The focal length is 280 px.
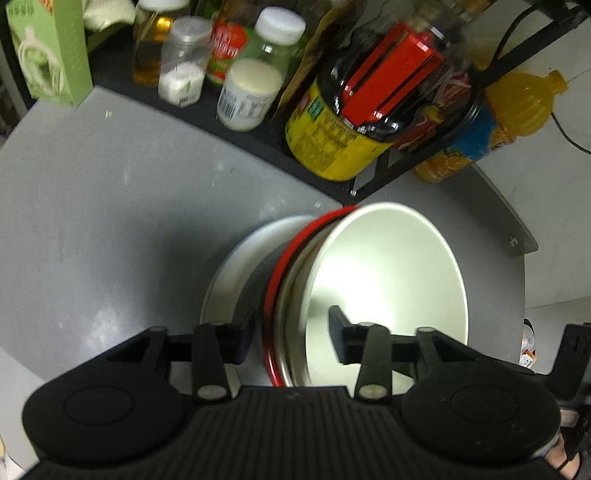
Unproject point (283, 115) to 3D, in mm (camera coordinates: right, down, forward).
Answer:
(-10, -148, 281)

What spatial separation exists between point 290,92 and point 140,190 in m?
0.18

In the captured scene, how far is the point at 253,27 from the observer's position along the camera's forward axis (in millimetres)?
188

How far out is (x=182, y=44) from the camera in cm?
17.6

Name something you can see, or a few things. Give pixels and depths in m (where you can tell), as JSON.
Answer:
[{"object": "white plate", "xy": [236, 266], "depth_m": 0.213}, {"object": "red bowl", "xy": [273, 273]}, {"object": "bottle-laden rack", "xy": [246, 140], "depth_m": 0.268}, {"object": "white bowl", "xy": [388, 273], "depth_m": 0.209}, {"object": "grey table", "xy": [111, 207], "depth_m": 0.213}]

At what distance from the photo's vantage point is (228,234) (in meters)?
0.26

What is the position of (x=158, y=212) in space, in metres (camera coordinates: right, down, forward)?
(-0.125, -0.034, 0.232)

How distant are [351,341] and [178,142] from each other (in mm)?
252

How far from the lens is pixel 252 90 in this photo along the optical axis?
0.22 m

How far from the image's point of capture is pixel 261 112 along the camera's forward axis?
25.2 centimetres

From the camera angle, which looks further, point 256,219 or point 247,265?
point 256,219

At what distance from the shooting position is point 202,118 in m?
0.26

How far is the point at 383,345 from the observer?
8.6 cm

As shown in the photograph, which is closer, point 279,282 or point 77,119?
point 279,282

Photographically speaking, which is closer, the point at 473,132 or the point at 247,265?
the point at 247,265

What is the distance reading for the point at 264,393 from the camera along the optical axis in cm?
6.0

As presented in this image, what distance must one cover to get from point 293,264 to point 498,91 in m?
0.34

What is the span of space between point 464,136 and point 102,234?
0.43 m
